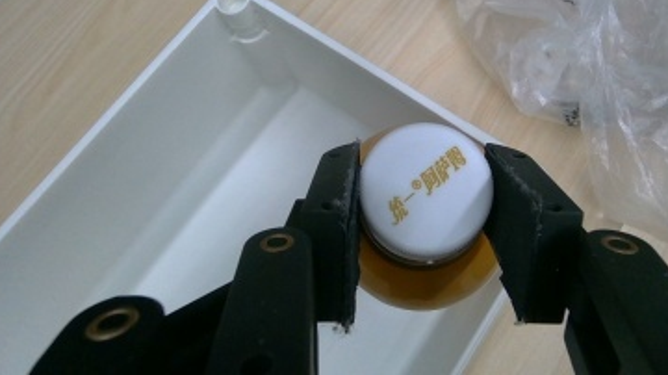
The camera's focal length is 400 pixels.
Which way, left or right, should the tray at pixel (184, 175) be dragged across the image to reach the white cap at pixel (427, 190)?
right
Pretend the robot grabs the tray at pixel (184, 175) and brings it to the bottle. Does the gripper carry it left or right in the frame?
right
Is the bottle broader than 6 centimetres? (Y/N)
N
